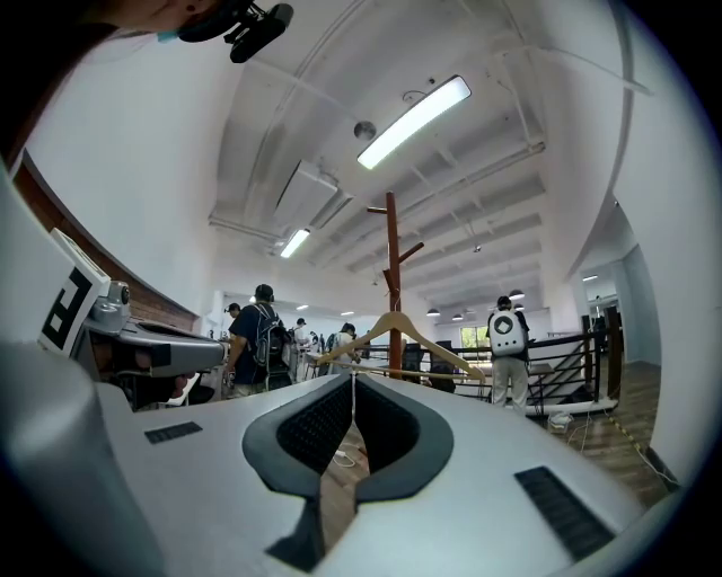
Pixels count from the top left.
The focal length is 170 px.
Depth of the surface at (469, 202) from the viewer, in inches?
I'd say 108.2 in.
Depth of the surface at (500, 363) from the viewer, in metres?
That's 1.261 m.
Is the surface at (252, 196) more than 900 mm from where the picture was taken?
Yes.
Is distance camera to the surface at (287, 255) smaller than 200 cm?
No.
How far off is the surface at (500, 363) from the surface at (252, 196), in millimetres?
Estimated: 3747 mm.
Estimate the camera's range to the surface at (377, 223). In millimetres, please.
About 3201 mm from the camera.
